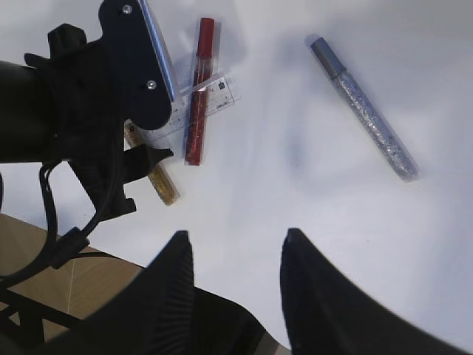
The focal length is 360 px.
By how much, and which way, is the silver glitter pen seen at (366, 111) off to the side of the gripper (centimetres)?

Right 10.4 centimetres

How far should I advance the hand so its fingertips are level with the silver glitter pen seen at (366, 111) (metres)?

Roughly 0.167 metres

